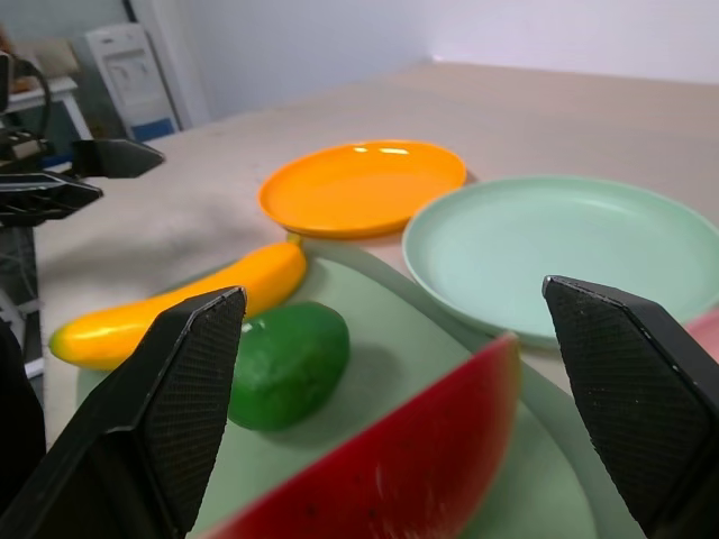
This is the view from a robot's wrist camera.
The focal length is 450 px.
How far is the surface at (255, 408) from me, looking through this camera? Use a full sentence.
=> The camera is separated from the surface at (255, 408) by 0.193 m.
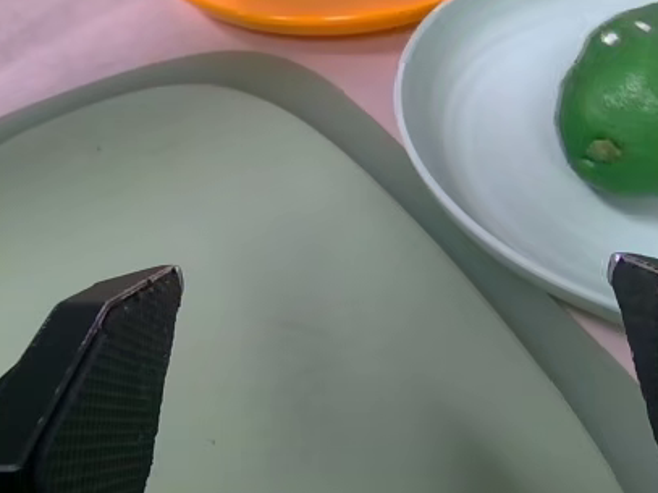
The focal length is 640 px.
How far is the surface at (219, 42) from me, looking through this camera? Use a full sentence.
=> The camera is separated from the surface at (219, 42) by 0.297 m.
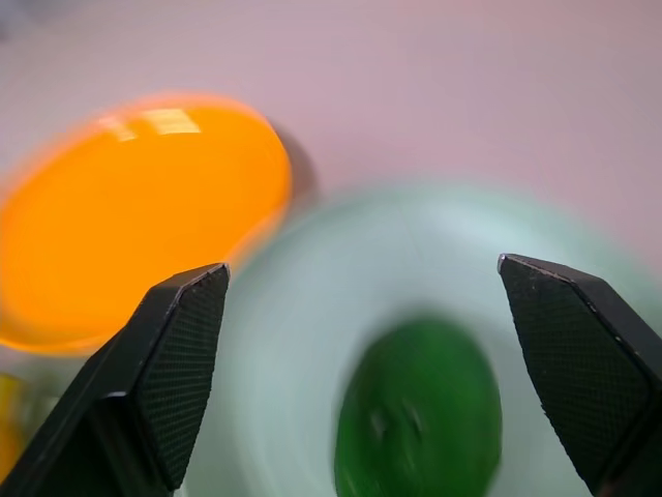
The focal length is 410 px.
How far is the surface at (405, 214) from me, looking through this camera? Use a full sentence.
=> The camera is separated from the surface at (405, 214) by 0.210 m.
